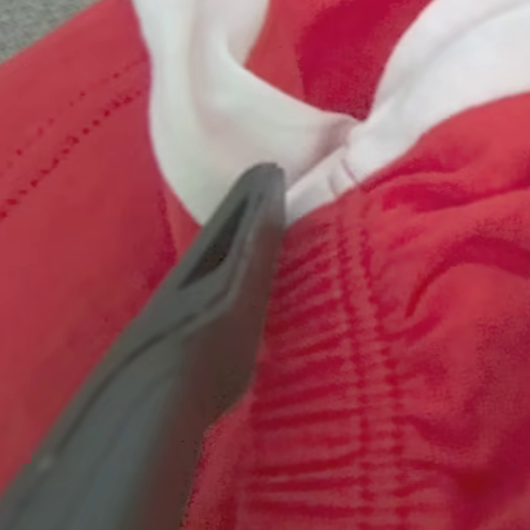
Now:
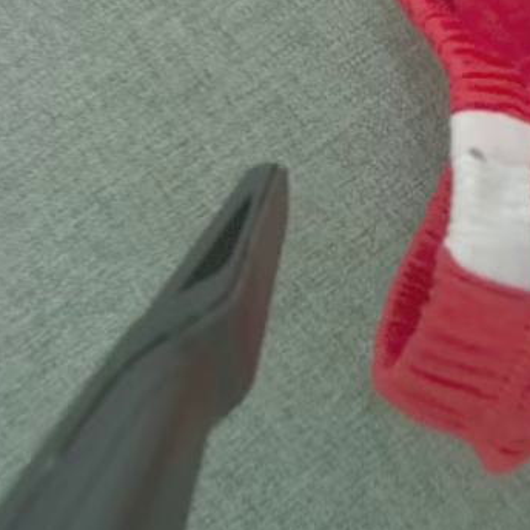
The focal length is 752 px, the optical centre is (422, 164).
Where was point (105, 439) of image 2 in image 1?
on the gripper
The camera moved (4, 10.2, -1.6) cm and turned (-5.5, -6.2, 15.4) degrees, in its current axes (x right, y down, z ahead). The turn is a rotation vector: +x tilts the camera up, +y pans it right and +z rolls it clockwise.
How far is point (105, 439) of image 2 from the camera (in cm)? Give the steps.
In image 1: it moves with the camera, so can't triangulate
Depth ~ 6.7 cm
